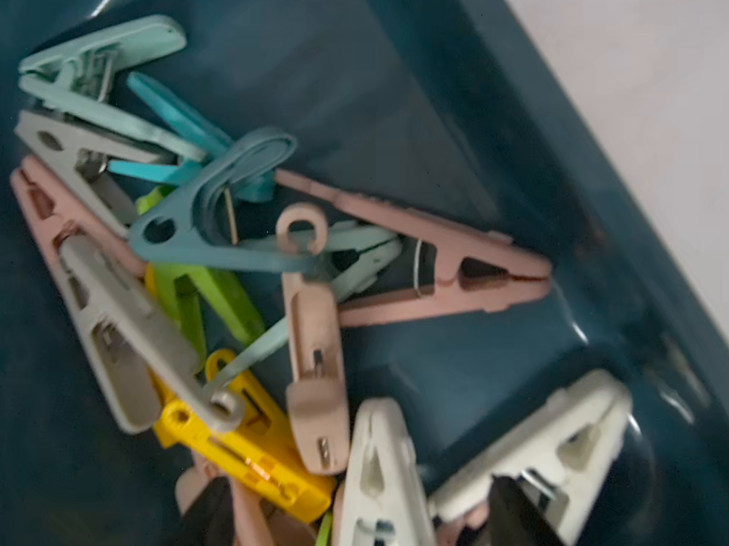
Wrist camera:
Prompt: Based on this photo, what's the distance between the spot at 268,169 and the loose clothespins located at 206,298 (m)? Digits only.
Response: 0.05

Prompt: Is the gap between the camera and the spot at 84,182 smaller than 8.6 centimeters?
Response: No.

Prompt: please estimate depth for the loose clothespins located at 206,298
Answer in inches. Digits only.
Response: 6

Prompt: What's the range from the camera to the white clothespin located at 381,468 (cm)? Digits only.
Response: 14

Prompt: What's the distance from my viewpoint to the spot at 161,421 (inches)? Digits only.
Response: 6

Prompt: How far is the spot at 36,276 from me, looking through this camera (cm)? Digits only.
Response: 16

